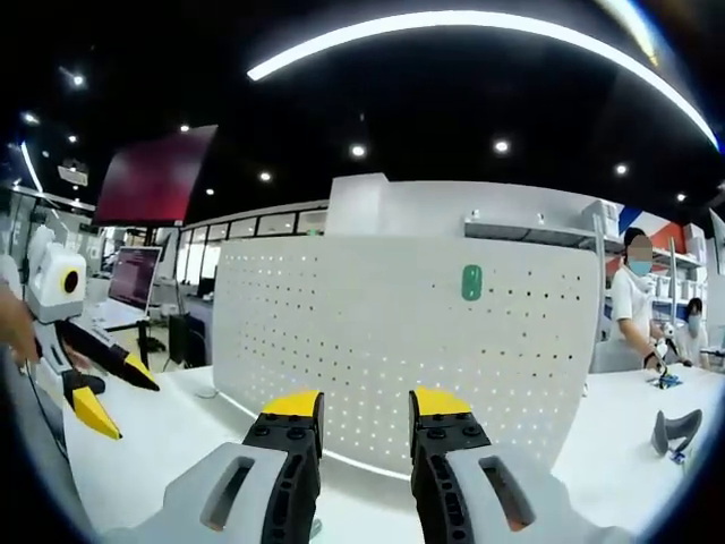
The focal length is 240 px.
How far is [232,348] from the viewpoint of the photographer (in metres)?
0.44

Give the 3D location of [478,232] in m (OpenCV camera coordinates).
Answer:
(1.144, -0.486, 2.223)

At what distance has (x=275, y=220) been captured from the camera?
13.983 feet

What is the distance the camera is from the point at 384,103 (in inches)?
80.16

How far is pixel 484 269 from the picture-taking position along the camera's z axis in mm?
275

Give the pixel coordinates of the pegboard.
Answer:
(397, 351)

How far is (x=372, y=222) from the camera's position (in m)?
2.73

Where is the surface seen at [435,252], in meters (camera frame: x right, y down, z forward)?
(0.090, -0.037, 0.302)

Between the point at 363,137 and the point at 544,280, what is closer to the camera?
the point at 544,280

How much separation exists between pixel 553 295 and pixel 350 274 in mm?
283

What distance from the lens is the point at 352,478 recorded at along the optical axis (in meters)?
0.27

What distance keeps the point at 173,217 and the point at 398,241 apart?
64.6 cm

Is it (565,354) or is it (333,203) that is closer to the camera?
(565,354)

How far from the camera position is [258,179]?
363.6 cm

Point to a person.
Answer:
(629, 306)

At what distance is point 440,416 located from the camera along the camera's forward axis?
0.08 meters

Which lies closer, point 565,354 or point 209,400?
point 565,354

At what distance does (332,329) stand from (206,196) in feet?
18.43

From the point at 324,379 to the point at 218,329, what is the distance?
30.4 cm
